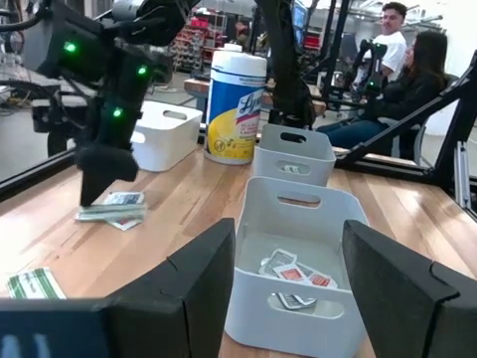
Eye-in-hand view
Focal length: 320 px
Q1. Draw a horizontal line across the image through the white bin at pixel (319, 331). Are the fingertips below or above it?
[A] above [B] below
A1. [A] above

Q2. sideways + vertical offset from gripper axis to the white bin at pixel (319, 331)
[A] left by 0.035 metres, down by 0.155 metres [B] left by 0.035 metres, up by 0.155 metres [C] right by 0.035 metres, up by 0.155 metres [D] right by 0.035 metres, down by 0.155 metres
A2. [D] right by 0.035 metres, down by 0.155 metres

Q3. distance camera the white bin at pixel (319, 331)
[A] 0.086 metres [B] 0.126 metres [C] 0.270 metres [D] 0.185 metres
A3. [C] 0.270 metres

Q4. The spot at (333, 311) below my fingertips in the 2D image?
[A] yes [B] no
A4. [A] yes

